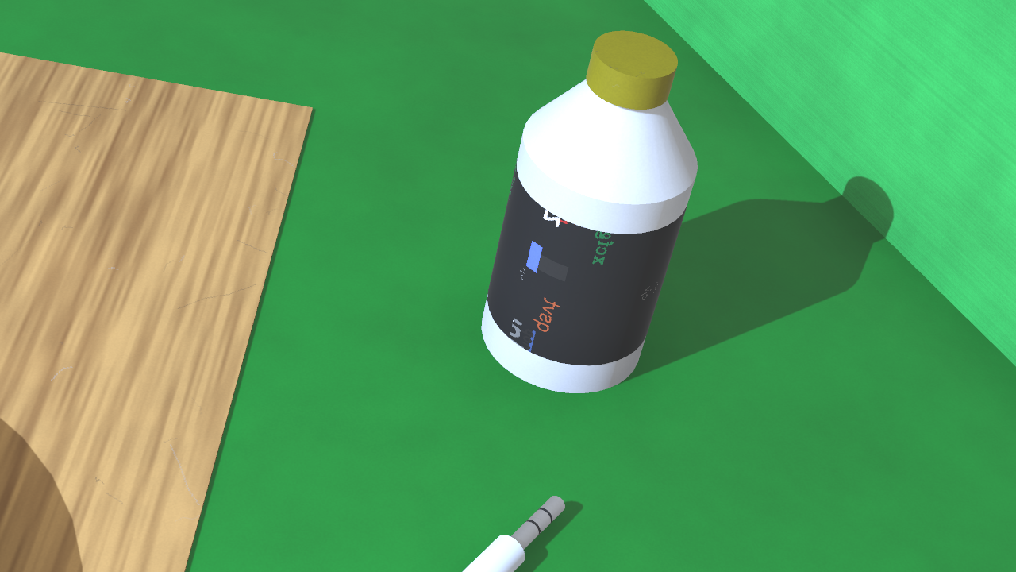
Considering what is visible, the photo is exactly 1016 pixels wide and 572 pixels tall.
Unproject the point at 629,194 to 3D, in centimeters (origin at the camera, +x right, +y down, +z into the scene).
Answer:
(4.3, -3.2, 54.2)

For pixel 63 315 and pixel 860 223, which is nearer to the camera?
pixel 63 315

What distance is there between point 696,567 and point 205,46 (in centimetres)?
35.7

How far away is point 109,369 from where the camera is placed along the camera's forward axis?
566 mm

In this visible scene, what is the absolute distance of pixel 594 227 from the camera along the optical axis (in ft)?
1.800

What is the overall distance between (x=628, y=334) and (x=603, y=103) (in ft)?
0.317

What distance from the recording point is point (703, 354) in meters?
0.632

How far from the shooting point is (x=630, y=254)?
0.558 meters

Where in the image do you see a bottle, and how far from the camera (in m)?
[591,222], 0.548 m

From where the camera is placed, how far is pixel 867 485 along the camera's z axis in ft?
1.937

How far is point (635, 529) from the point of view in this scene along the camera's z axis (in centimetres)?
55.3

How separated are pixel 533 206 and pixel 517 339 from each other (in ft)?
0.197

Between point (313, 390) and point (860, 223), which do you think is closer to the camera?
point (313, 390)

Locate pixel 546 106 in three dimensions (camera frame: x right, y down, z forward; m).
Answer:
(0.014, -0.065, 0.566)

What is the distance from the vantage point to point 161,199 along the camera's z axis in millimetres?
644

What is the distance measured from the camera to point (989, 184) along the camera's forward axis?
65.4 centimetres

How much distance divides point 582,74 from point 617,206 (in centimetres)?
24.9

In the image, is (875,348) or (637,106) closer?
(637,106)
